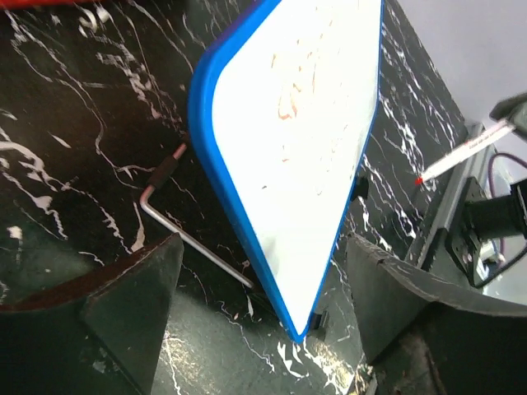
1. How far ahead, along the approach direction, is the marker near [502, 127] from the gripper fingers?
109 mm
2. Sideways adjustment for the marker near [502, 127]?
right: 175 mm
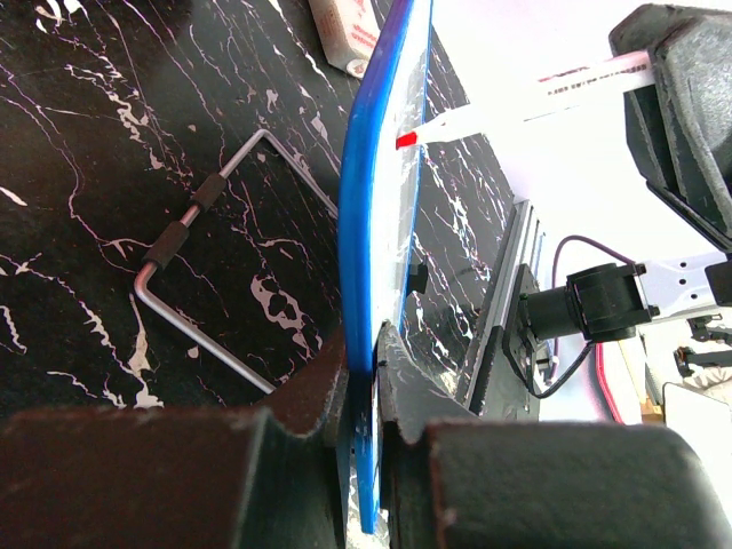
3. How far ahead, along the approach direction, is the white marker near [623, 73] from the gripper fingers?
44 mm
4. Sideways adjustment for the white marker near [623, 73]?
right: 74 mm
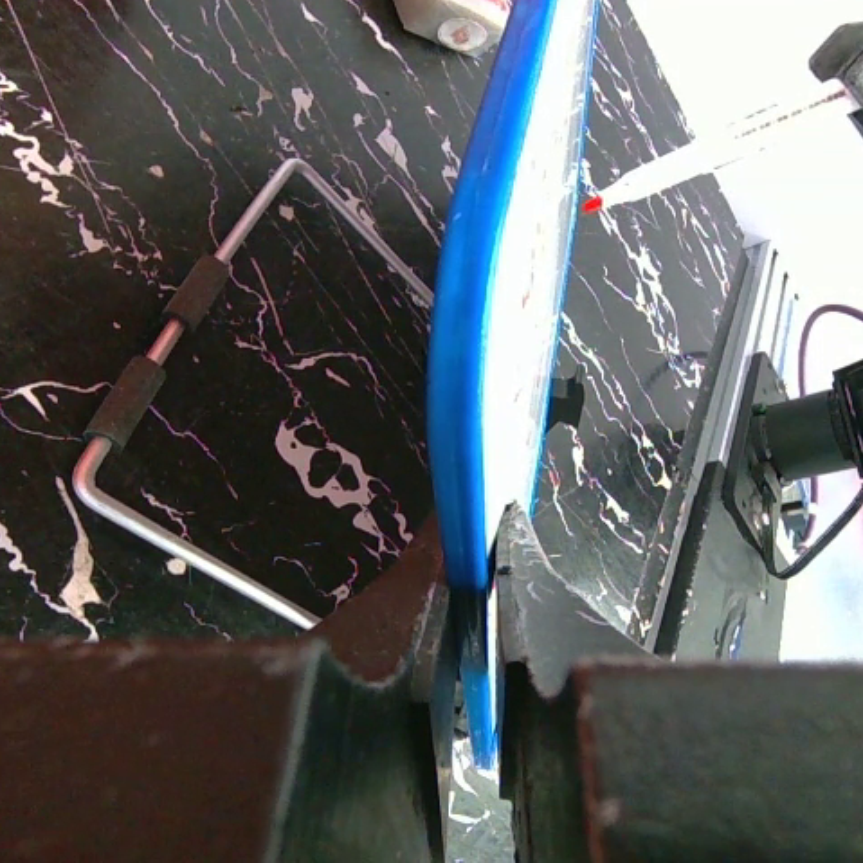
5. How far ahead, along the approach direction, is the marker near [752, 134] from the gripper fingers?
106 mm
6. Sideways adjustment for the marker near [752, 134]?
right: 76 mm
